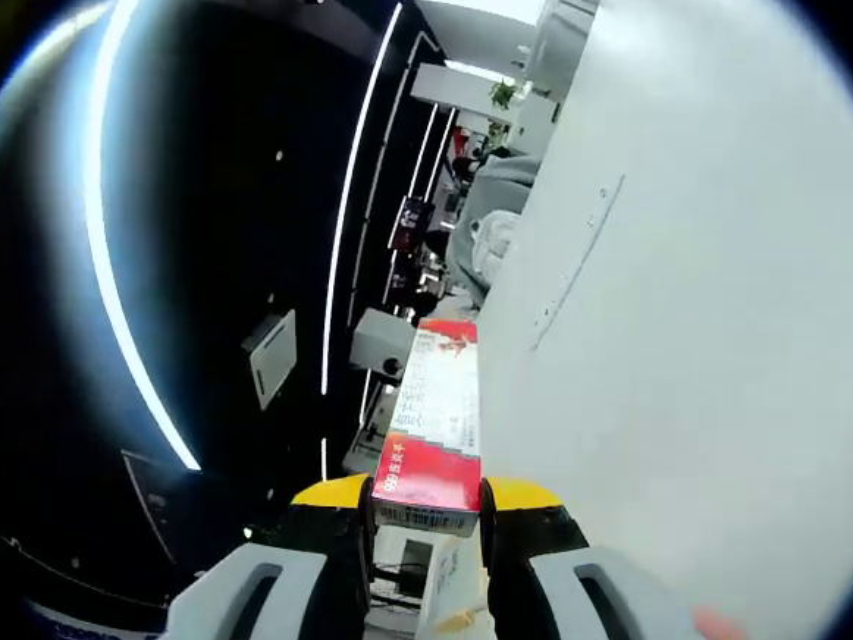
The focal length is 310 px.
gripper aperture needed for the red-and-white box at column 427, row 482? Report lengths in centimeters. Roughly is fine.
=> approximately 4 centimeters
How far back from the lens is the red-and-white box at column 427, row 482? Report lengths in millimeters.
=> approximately 106 millimeters
